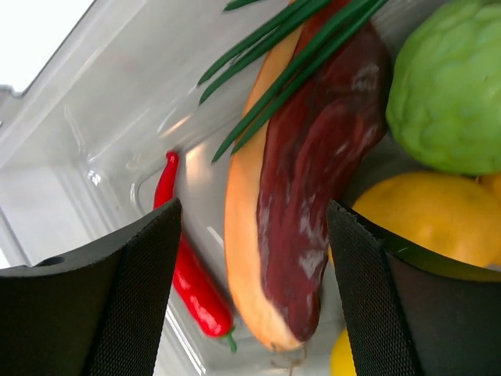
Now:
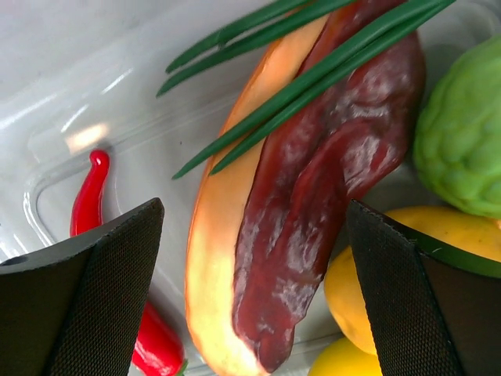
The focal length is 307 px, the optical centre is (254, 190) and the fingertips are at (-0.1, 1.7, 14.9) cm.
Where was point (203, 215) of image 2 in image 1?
[231, 189]
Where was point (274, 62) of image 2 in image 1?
[266, 68]
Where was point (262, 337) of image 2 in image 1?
[288, 302]
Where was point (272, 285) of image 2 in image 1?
[289, 250]
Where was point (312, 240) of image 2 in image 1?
[316, 209]
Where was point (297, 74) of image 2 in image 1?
[281, 74]
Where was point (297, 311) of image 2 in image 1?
[312, 276]
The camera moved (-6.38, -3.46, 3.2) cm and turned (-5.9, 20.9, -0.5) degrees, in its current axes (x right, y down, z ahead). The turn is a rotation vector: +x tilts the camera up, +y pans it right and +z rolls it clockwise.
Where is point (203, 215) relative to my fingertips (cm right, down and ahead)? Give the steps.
Same point in image 1: (231, 189)
Lens distortion: small
With the camera's turn undone = (231, 189) rotated by (5.9, -20.9, 0.5) degrees = (109, 154)
Shift in x = 109 − 203 = -94 px
Pixels from centre = 109 − 254 = -145 px
Depth = (focal length × move right − pixels from centre × move ahead) / shift = (307 × (-6.38) − (-145) × 3.2) / (-94) = (-1958.66 − (-464)) / (-94) = -1494.66 / (-94) = 15.9 cm
Right of the camera = (x − centre x) × depth / focal length = (203 − 254) × 15.9 / 307 = -2.6 cm
Down from the camera = (y − centre y) × depth / focal length = (215 − 190) × 15.9 / 307 = 1.3 cm
Offset = (right, down, depth) − fingertips = (-2.6, 1.3, 15.9) − (-0.1, 1.7, 14.9) = (-2.5, -0.4, 1.0) cm
Would closing now pinch that exact spot? maybe
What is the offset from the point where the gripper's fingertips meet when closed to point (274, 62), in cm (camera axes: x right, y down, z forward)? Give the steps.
Same point in image 1: (266, 68)
Lens distortion: small
With the camera's turn undone = (266, 68) rotated by (5.9, -20.9, 0.5) degrees = (149, 21)
Shift in x = 149 − 274 = -125 px
Pixels from centre = 149 − 254 = -105 px
Depth = (focal length × move right − pixels from centre × move ahead) / shift = (307 × (-6.38) − (-105) × 3.2) / (-125) = (-1958.66 − (-336)) / (-125) = -1622.66 / (-125) = 13.0 cm
Right of the camera = (x − centre x) × depth / focal length = (274 − 254) × 13.0 / 307 = 0.8 cm
Down from the camera = (y − centre y) × depth / focal length = (62 − 190) × 13.0 / 307 = -5.4 cm
Offset = (right, down, depth) − fingertips = (0.8, -5.4, 13.0) − (-0.1, 1.7, 14.9) = (0.9, -7.1, -1.9) cm
Would closing now pinch that exact spot? no
